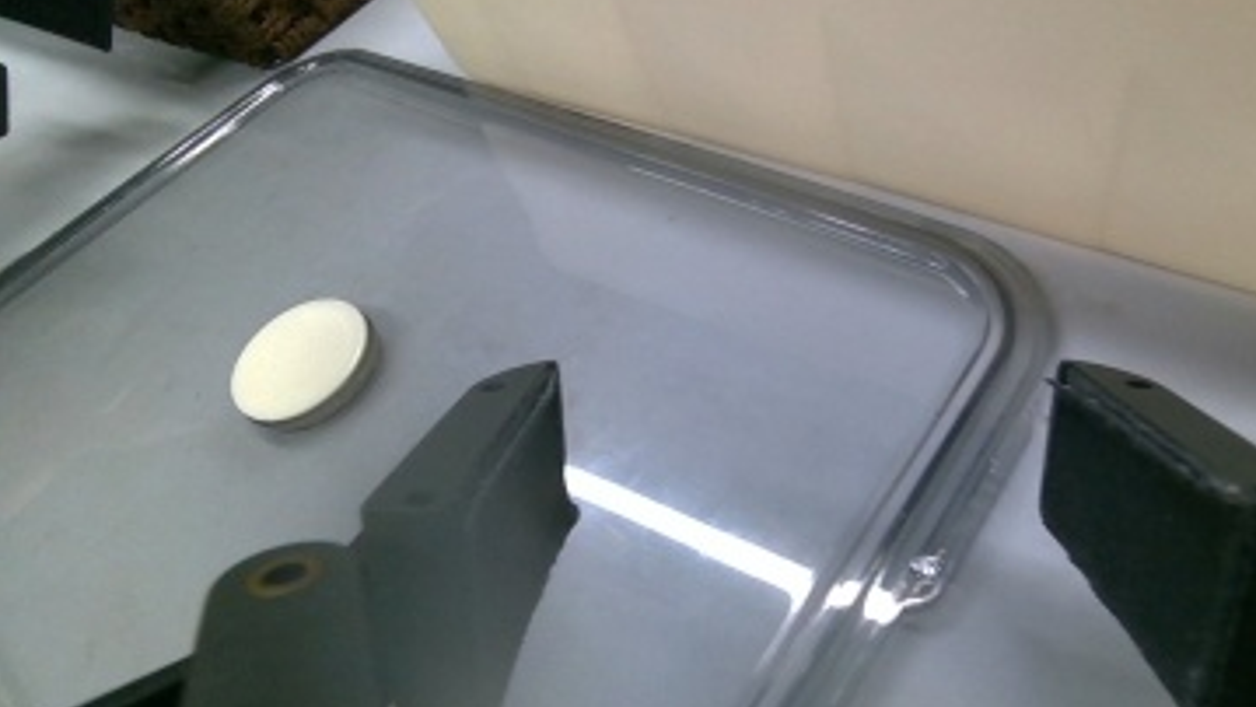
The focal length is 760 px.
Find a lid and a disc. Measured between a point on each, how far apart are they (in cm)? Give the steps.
Lid: pixel (743, 313), depth ≈ 16.9 cm
Disc: pixel (306, 362), depth ≈ 18.3 cm
Difference in the image plane ≈ 10.6 cm
Depth difference = 18.3 − 16.9 = 1.4 cm
Straight-line distance = √(difference in the image plane² + depth difference²) = √(10.6² + 1.4²) = 10.7 cm
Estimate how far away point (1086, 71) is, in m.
0.123
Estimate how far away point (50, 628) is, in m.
0.163
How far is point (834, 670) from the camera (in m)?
0.121
